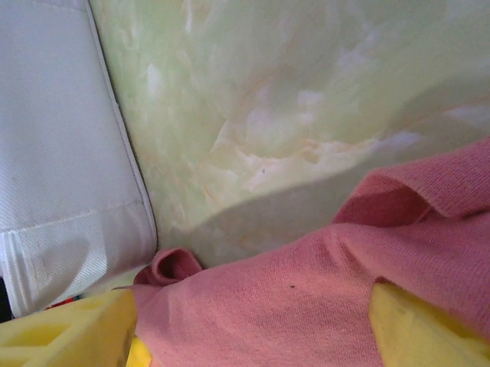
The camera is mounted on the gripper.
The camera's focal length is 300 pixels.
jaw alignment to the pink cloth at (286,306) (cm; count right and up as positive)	(1.3, -1.6)
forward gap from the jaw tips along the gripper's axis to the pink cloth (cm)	1.3
